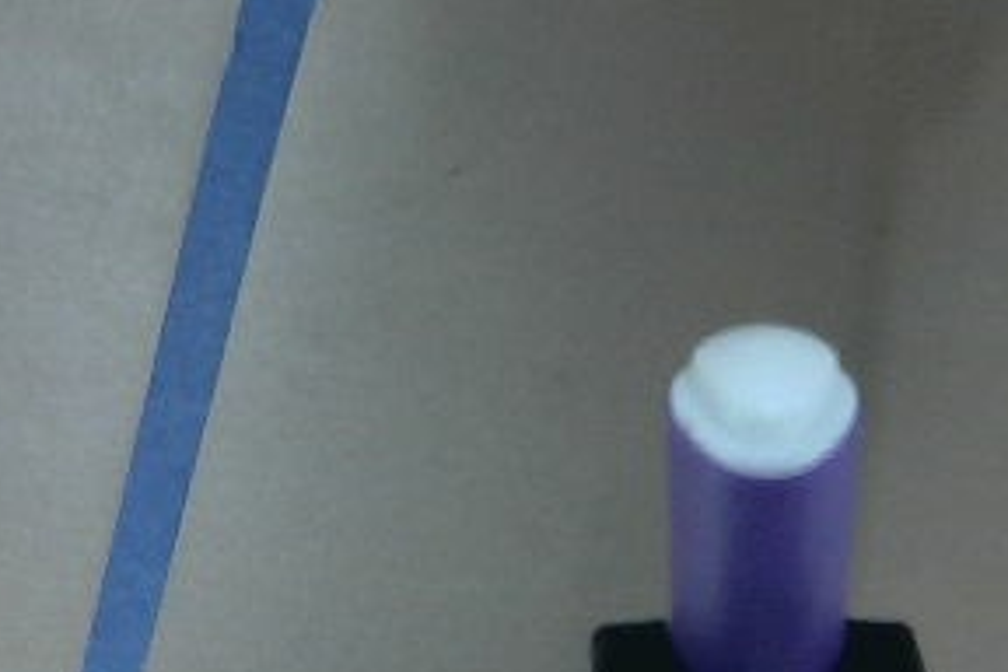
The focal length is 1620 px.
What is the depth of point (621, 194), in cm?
24.8
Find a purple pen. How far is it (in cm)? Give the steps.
Location: (761, 397)
Endpoints: (680, 651), (838, 651)
Apparent size = 838 - 680 = 158 px
Actual size ≈ 1.4 cm
Distance = focal length × actual size / apparent size = 1620 × 1.4 / 158 = 14.4 cm
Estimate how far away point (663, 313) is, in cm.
25.7
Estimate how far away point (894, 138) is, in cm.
24.7
